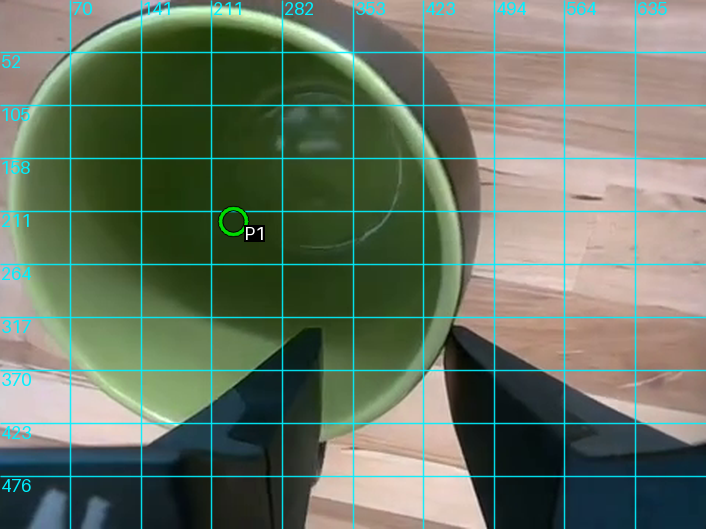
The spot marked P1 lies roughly 79 mm from the fingertips.
